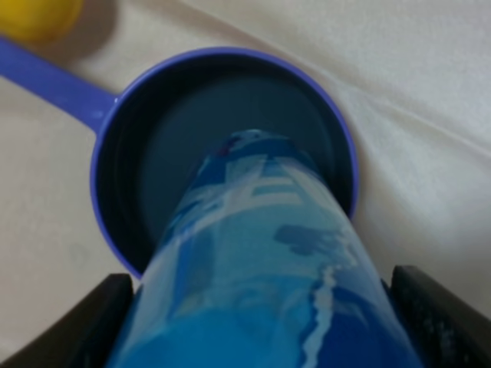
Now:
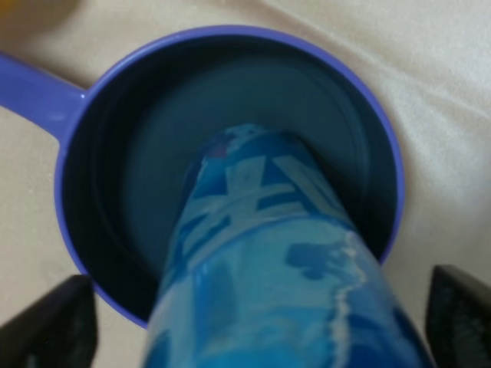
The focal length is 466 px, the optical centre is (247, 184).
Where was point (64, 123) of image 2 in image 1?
[100, 119]
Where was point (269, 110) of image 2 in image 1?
[254, 115]
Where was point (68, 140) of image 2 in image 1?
[103, 131]
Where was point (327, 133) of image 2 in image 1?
[299, 134]
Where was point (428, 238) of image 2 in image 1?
[383, 220]
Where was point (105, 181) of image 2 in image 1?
[125, 171]
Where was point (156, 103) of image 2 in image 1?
[167, 110]
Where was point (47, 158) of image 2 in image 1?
[80, 154]
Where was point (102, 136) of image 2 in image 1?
[125, 134]
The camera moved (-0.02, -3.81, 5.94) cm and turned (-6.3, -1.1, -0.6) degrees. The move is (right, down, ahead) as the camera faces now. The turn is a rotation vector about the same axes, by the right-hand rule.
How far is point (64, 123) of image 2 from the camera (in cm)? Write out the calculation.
In image 1: (100, 119)
Lens distortion: small
Without the rotation = (100, 119) rotated by (6.3, 1.1, 0.6) degrees = (108, 65)
Parallax in y = 65 - 123 = -58 px
Pixels from centre = 65 - 184 = -119 px
Depth = (focal length * move down - pixels from centre * move ahead) / parallax = (466 * (-3.81) - (-119) * 5.94) / (-58) = (-1775.46 - (-706.86)) / (-58) = -1068.6 / (-58) = 18.4 cm
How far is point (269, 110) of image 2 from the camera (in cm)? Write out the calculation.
In image 1: (254, 115)
Lens distortion: small
Without the rotation = (254, 115) rotated by (6.3, 1.1, 0.6) degrees = (264, 62)
Parallax in y = 62 - 110 = -48 px
Pixels from centre = 62 - 184 = -122 px
Depth = (focal length * move down - pixels from centre * move ahead) / parallax = (466 * (-3.81) - (-122) * 5.94) / (-48) = (-1775.46 - (-724.68)) / (-48) = -1050.78 / (-48) = 21.9 cm
